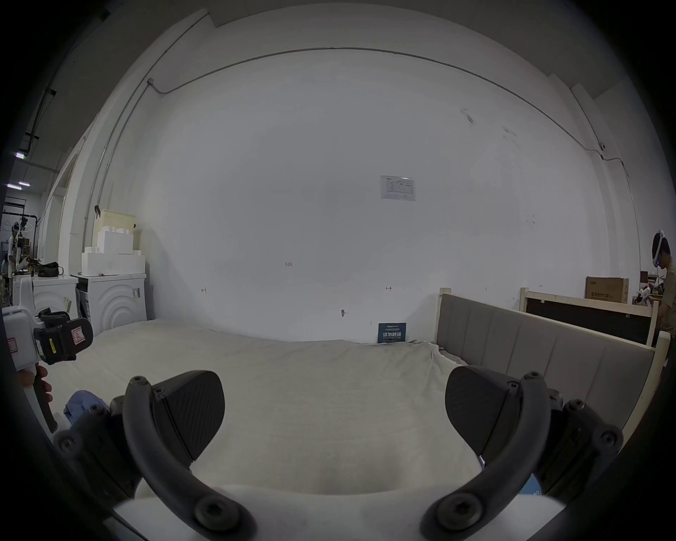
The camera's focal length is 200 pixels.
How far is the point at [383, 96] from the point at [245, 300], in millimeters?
1833 mm.
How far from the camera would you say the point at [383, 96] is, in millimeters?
1151 mm.
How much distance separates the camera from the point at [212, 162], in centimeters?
119.7 cm.
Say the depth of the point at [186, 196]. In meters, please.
1.206 m.
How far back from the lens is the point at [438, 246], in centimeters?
117.1 cm.
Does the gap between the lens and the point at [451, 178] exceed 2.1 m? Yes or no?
No.
